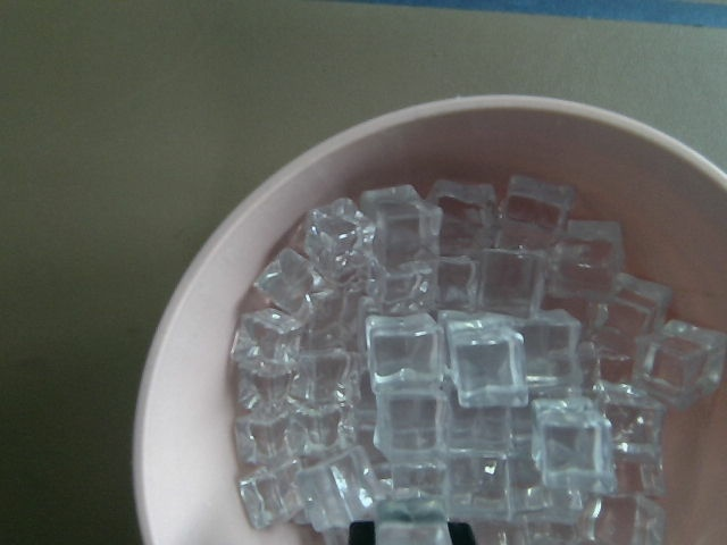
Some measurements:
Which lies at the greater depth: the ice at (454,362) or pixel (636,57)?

Pixel (636,57).

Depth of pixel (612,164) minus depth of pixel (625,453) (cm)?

-3.4 cm.

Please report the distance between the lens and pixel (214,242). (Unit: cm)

13.9 cm.

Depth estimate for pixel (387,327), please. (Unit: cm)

18.2 cm.

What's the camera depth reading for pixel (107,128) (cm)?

23.4 cm.

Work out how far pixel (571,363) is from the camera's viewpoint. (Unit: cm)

18.6 cm.

